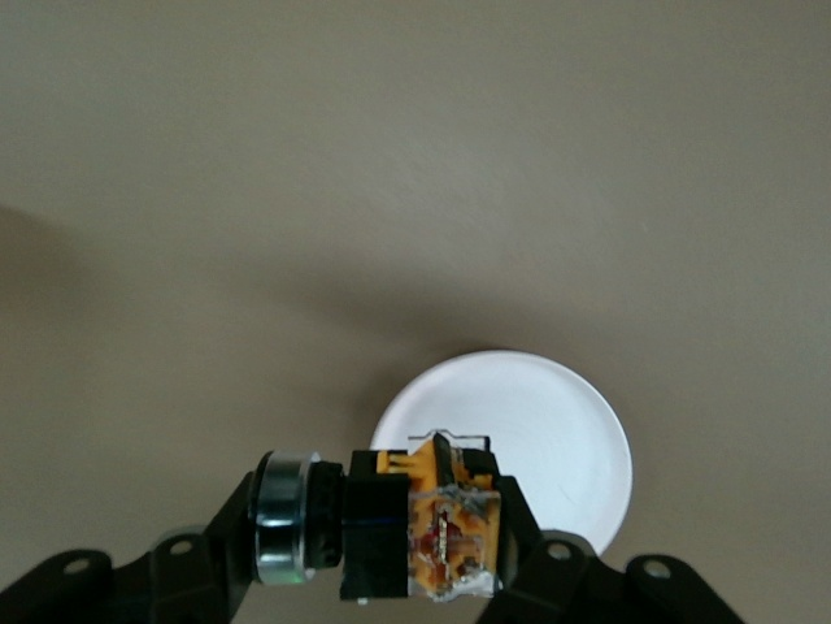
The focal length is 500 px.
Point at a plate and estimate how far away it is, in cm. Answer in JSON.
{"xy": [558, 438], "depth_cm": 36.4}
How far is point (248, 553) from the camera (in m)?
0.132
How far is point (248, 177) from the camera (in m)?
0.351
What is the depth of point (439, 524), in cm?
12.8
